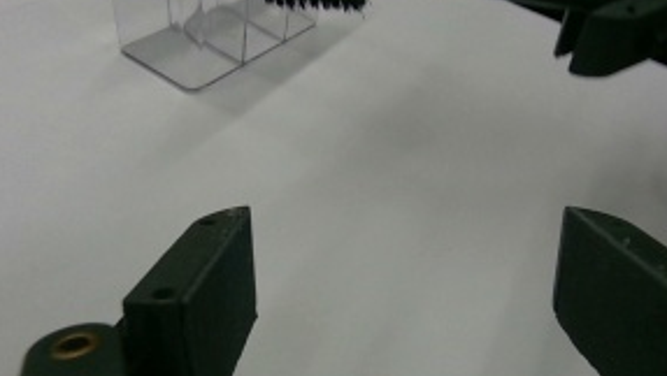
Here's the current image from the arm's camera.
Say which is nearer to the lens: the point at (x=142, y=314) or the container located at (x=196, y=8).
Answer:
the point at (x=142, y=314)
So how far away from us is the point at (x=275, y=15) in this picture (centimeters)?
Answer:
31.4 cm
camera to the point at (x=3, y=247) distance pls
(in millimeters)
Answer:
202 mm
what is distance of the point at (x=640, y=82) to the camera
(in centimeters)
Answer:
41.2 cm
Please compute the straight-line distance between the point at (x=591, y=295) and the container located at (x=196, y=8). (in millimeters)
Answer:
232 mm
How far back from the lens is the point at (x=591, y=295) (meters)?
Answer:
0.078 m
